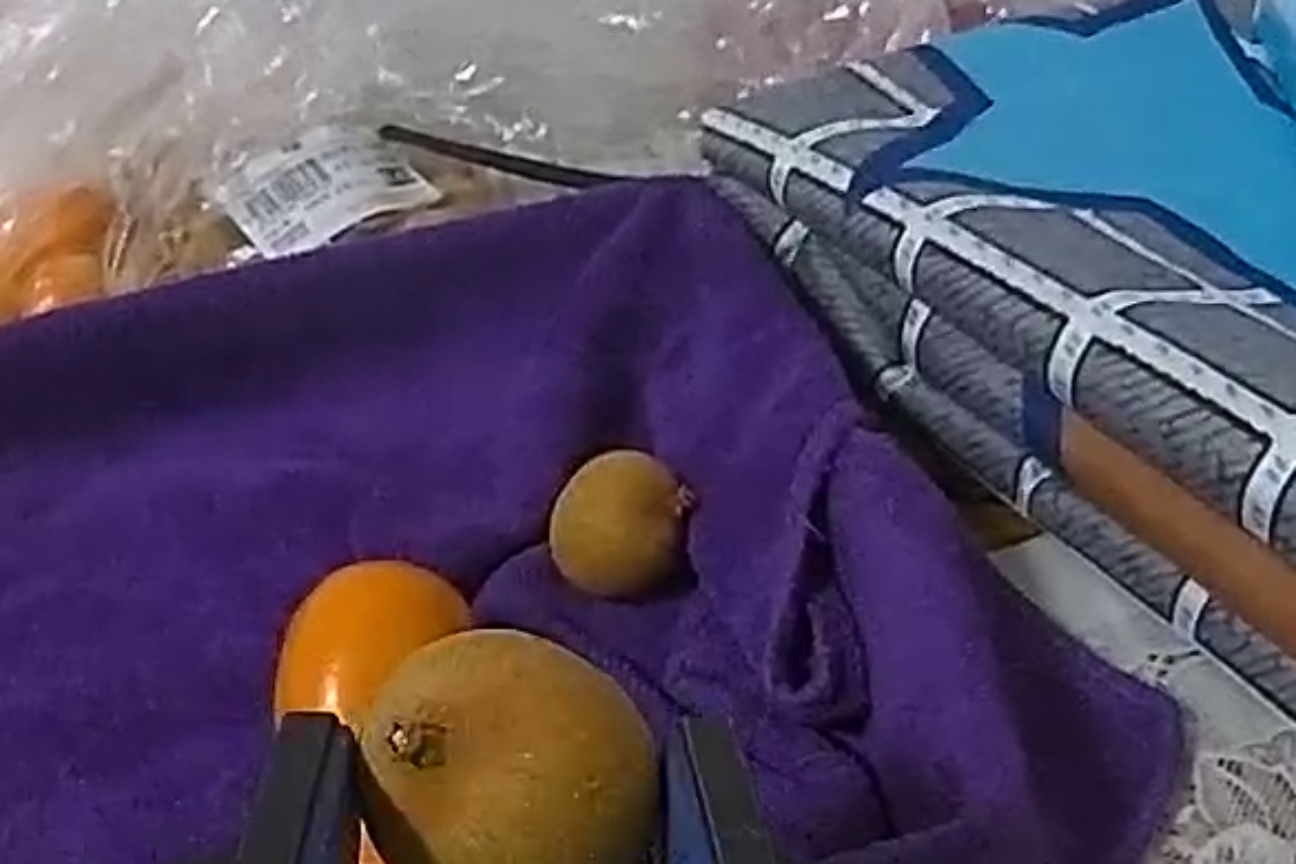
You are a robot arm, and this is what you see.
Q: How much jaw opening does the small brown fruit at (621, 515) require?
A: Roughly 2 cm.
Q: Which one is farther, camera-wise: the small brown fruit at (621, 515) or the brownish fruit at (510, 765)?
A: I think the small brown fruit.
